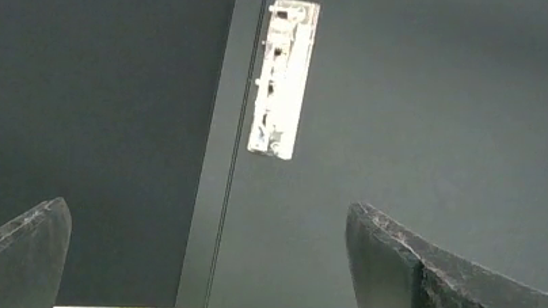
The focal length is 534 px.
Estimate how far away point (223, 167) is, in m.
0.330
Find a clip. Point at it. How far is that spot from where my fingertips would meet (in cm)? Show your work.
Where the fingertips would meet: at (204, 217), depth ~ 14.9 cm
Clip: at (279, 76), depth ~ 33.5 cm
Forward = object depth - fingertip depth = 33.5 - 14.9 = 18.6 cm
Right of the fingertips ~ 4.0 cm
Down from the fingertips ~ -6.4 cm
Total distance = sqrt(forward**2 + right**2 + down**2) = sqrt(18.6**2 + 4.0**2 + (-6.4)**2) = 20.1 cm
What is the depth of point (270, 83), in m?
0.335
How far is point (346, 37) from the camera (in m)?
0.338
